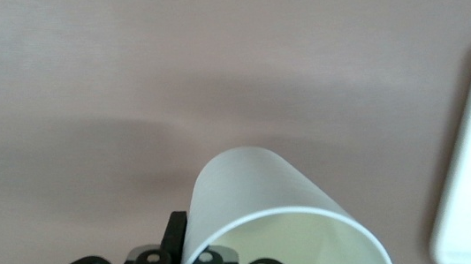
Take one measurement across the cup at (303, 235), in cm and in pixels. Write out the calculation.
Real size ≈ 6.8 cm
Edge pixels: (186, 235), (373, 235)
Size in pixels = 373 - 186 = 187 px
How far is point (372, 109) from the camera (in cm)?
28.7
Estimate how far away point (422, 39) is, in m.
0.285
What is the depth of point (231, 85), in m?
0.266
